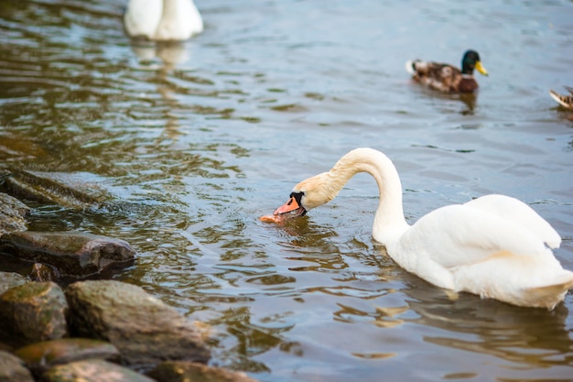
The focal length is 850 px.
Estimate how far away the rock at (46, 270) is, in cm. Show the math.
Edges: (30, 270), (60, 275)
Real size ≈ 22.9 cm
Size in pixels = √((60 - 30)² + (275 - 270)²) = 30 px
Distance from the camera = focal length × real size / size in pixels = 850 × 22.9 / 30 = 648.8 cm
